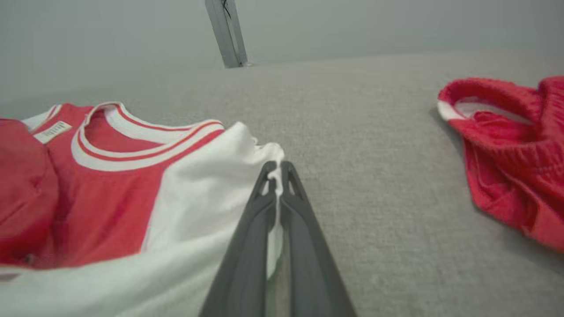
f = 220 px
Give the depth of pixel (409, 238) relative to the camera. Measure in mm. approximately 109 millimetres
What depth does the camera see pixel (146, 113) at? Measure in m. approximately 0.226 metres
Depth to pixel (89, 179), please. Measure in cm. approximately 15.4 centimetres
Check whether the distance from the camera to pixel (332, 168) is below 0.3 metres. yes
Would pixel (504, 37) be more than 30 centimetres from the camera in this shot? yes
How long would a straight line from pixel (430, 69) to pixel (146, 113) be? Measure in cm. approximately 30.9 centimetres
